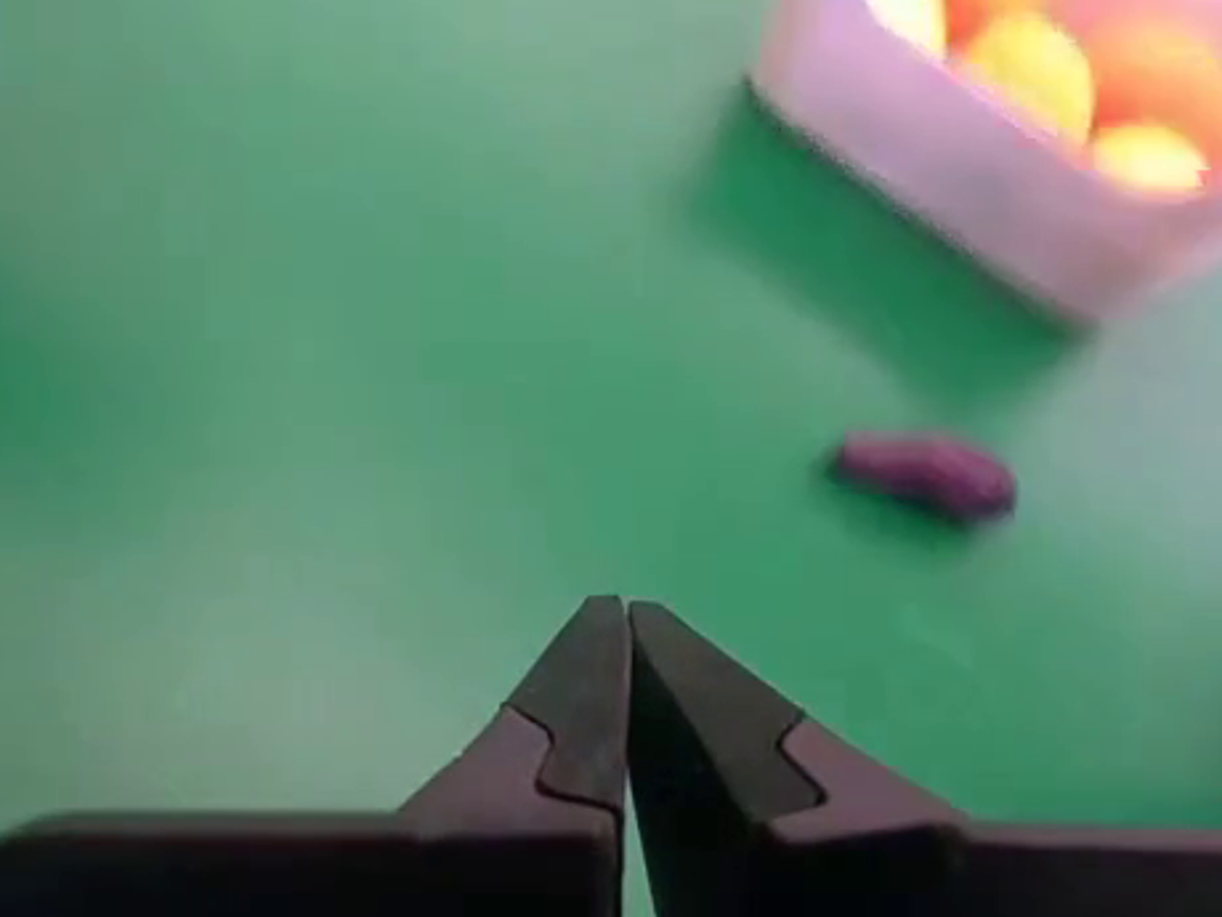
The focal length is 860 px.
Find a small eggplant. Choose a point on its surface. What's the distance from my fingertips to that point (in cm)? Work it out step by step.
Where the fingertips would meet: at (636, 627), depth: about 10.9 cm
Small eggplant: at (939, 474), depth: about 26.6 cm
Ahead = object depth - fingertip depth = 26.6 - 10.9 = 15.7 cm
Right of the fingertips: about 10.9 cm
Down from the fingertips: about -2.0 cm
Total distance = sqrt(ahead^2 + right^2 + down^2) = sqrt(15.7^2 + 10.9^2 + (-2.0)^2) = 19.2 cm
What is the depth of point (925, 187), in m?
0.322
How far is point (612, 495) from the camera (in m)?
0.247
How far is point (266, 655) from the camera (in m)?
0.198
